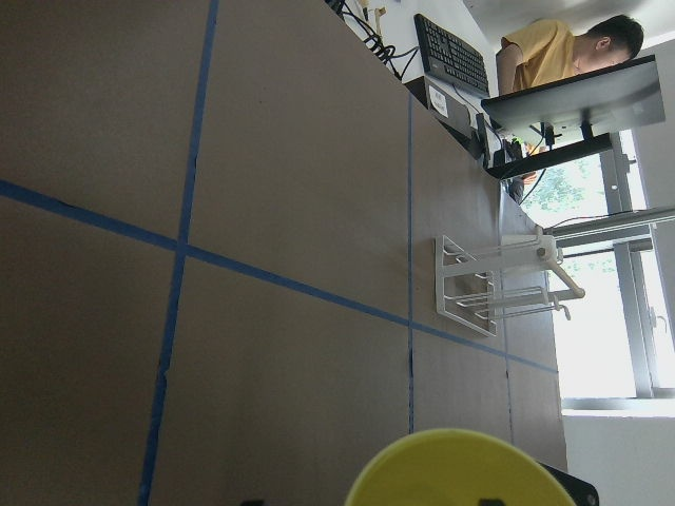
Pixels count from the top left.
Question: Which lies at a shorter distance from the camera: the spot at x=629, y=127 or the spot at x=186, y=408?
1. the spot at x=186, y=408
2. the spot at x=629, y=127
Answer: 1

Question: depth of the spot at x=346, y=299
1. 94.0cm
2. 59.7cm
3. 233.2cm
4. 148.1cm
Answer: 2

Question: The spot at x=316, y=327 from the spot at x=457, y=236, distance?
1. 45.5cm
2. 93.8cm
Answer: 1

